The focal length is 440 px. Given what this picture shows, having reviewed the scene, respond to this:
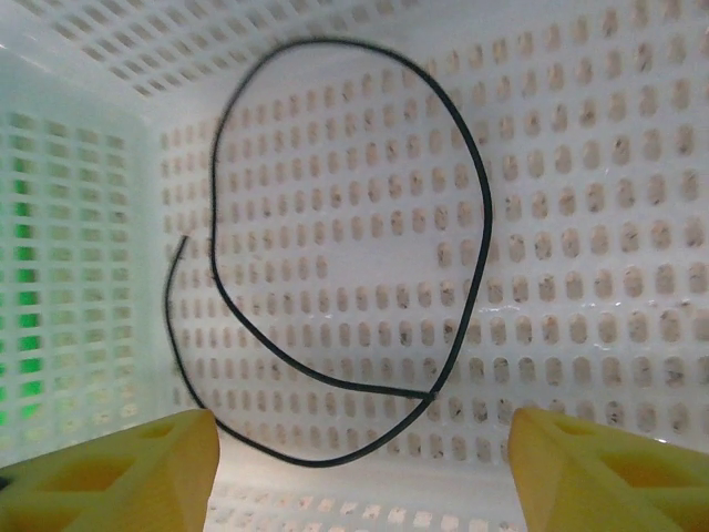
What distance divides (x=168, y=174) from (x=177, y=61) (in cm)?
5.9

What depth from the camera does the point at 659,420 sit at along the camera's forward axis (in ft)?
0.498

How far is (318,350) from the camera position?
0.203 meters

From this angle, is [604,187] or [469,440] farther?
[469,440]

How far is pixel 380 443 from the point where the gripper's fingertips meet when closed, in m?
0.104

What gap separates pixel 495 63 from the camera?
0.170 m

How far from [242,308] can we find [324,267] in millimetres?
51

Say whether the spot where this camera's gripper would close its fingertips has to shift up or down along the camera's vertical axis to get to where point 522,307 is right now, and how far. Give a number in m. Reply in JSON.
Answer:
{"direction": "up", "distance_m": 0.020}

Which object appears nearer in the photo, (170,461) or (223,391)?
(170,461)

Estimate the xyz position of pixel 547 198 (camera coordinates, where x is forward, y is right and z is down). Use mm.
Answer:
(163, 72, -27)

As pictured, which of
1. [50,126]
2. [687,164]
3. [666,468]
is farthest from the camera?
[50,126]

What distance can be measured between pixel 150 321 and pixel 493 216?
189 mm

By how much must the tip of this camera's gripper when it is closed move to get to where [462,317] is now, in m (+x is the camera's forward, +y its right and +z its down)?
(0.080, 0.041, -0.016)

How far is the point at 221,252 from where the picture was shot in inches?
8.79

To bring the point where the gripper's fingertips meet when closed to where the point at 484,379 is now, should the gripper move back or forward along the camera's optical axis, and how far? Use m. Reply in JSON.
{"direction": "forward", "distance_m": 0.081}

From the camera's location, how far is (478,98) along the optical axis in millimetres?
172

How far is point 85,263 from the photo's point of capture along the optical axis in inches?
8.48

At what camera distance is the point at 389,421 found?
0.192 meters

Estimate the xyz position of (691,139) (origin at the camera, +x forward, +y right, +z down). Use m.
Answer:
(0.145, 0.113, -0.044)

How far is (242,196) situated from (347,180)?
0.058 m

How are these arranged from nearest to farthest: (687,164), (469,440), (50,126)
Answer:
1. (687,164)
2. (469,440)
3. (50,126)

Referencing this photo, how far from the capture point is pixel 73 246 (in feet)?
0.695

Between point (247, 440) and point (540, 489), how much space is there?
0.174 m

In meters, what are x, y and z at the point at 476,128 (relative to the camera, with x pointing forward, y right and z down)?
(0.172, 0.048, -0.057)

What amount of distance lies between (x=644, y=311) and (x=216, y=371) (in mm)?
195

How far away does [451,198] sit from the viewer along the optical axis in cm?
17.6

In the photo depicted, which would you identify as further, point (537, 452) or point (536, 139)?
point (536, 139)
